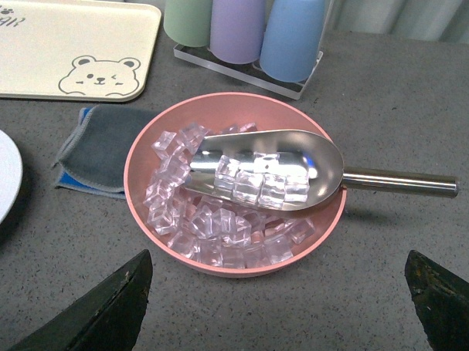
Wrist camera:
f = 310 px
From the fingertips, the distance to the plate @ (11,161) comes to three hundred fifty-six millimetres.
